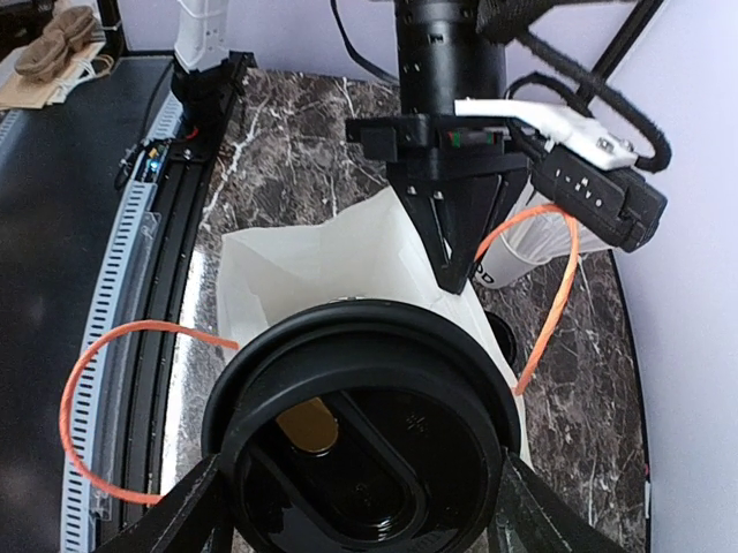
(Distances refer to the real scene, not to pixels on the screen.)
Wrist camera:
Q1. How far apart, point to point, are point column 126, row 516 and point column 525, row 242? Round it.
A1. My estimate is 0.56 m.

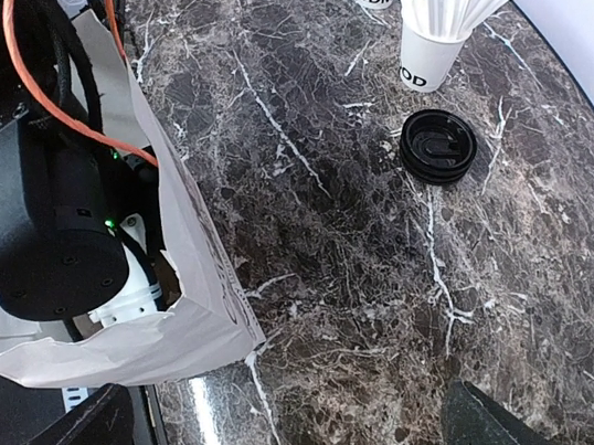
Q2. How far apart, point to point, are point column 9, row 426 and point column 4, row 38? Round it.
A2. My estimate is 0.49 m.

